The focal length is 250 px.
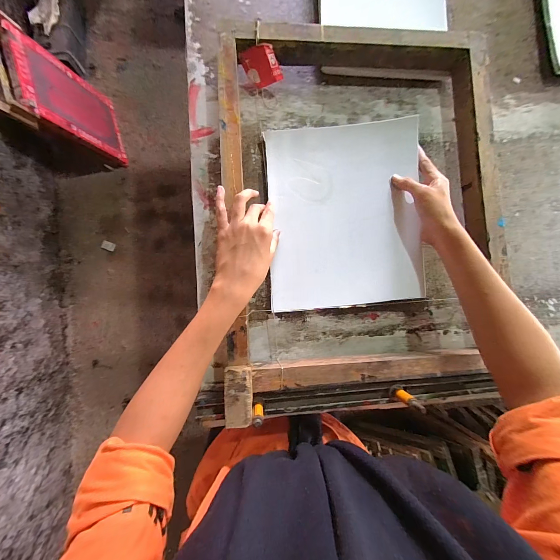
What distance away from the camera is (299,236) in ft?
1.246

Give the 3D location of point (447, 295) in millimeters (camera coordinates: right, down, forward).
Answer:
(266, 24, 405)

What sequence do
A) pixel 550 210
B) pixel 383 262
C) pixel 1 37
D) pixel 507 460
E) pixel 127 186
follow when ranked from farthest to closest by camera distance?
pixel 127 186, pixel 1 37, pixel 550 210, pixel 383 262, pixel 507 460

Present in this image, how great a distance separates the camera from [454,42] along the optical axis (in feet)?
1.256

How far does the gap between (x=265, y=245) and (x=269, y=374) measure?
164mm

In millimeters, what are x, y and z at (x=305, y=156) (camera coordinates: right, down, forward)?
(38, -189, 390)

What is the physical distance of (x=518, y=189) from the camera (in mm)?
434

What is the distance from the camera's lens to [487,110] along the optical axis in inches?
14.94

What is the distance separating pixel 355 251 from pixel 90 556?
40.4 cm

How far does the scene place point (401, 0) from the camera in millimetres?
427

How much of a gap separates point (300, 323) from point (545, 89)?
1.923 ft

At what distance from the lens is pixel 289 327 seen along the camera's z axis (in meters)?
0.382

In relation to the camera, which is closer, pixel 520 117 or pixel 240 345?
pixel 240 345

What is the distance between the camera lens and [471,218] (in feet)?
1.283

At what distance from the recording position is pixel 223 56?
0.351 metres

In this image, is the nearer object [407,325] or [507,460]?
[507,460]

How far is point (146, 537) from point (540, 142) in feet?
2.462

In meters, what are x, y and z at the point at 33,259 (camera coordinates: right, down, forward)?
(-0.989, -0.084, 1.023)

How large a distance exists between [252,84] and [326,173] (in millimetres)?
182

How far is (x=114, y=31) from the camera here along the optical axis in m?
1.303

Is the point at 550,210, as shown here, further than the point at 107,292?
No

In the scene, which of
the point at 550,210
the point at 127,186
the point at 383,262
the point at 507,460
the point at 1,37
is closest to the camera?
the point at 507,460

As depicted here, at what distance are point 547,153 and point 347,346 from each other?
0.486 m
